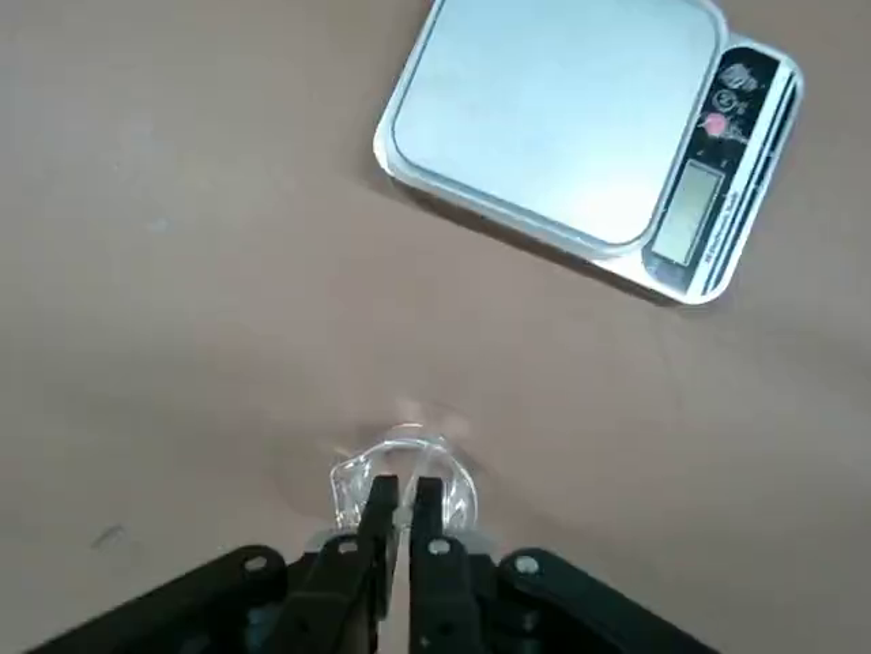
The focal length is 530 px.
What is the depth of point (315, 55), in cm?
29.7
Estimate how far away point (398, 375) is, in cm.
29.2
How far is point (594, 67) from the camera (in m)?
0.265
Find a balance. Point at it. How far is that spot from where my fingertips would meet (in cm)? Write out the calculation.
Where the fingertips would meet: at (409, 506), depth ≈ 15.6 cm
Balance: at (572, 130), depth ≈ 26.3 cm
Ahead = object depth - fingertip depth = 26.3 - 15.6 = 10.7 cm
Right of the fingertips ≈ 7.6 cm
Down from the fingertips ≈ -15.3 cm
Total distance = √(ahead² + right² + down²) = √(10.7² + 7.6² + (-15.3)²) = 20.2 cm
